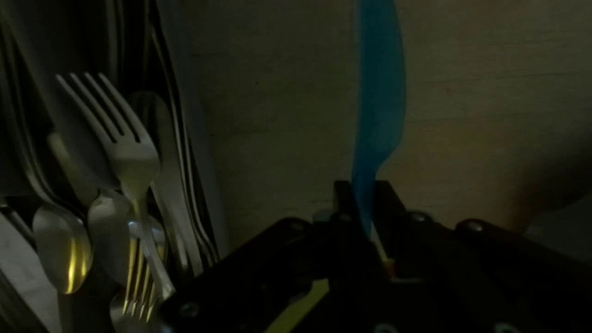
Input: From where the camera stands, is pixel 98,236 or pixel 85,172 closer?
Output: Pixel 85,172 is closer to the camera.
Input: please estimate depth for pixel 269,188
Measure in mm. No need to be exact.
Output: Roughly 225 mm.
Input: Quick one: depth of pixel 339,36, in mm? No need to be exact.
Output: It's roughly 178 mm from the lens.
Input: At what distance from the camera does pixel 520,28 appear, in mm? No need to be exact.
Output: The depth is 180 mm.
